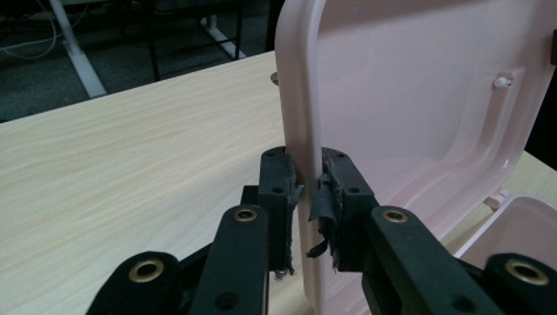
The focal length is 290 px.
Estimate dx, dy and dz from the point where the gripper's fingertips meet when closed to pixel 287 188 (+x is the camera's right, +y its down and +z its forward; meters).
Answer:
(-0.007, 0.001, -0.034)

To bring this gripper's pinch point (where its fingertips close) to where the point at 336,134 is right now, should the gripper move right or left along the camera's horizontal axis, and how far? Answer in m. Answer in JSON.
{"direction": "right", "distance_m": 0.020}

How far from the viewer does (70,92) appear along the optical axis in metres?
1.27

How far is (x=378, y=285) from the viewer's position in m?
0.07

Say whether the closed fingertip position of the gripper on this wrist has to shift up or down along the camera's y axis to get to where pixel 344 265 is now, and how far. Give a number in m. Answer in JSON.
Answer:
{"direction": "down", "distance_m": 0.023}

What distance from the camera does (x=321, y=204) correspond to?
0.275 ft

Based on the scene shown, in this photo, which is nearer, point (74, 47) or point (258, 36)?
point (74, 47)

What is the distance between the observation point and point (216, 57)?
162.2cm

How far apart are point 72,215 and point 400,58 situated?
0.33m

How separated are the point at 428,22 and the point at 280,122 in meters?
0.27

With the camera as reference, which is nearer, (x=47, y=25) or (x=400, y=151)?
(x=400, y=151)

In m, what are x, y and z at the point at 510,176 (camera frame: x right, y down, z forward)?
(0.345, 0.028, 0.421)

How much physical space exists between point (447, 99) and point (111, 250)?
12.50 inches

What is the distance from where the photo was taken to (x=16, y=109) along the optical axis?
117.2 centimetres

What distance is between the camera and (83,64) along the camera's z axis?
136.3 cm

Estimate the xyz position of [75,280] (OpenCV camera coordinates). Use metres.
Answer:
(-0.180, 0.109, 0.251)

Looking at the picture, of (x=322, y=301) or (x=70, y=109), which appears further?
(x=70, y=109)

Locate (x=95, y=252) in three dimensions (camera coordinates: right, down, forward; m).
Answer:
(-0.174, 0.090, 0.268)

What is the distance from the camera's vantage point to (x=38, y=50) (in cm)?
142.6

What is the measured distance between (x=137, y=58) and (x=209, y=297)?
1.73 metres

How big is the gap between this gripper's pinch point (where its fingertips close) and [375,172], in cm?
8.9

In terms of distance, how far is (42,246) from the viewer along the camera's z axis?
26.4cm

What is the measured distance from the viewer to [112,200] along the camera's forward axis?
12.00 inches

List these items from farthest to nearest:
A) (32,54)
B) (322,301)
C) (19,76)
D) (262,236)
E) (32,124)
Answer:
(32,54) → (19,76) → (32,124) → (322,301) → (262,236)

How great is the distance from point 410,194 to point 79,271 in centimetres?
29.2

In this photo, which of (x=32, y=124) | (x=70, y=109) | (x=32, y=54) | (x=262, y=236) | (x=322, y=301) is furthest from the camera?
(x=32, y=54)
